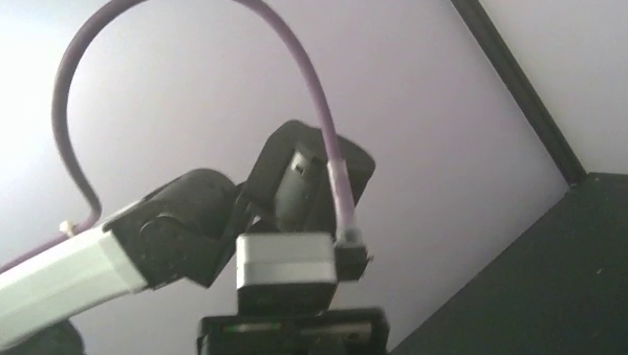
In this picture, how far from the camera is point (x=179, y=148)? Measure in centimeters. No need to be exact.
About 74cm.
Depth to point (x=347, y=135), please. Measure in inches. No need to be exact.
About 31in.
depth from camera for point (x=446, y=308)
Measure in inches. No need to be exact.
About 29in.
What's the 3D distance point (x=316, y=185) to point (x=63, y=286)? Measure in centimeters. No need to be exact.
About 21cm.
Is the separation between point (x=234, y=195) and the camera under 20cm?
Nope.
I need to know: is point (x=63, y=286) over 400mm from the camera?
Nope.
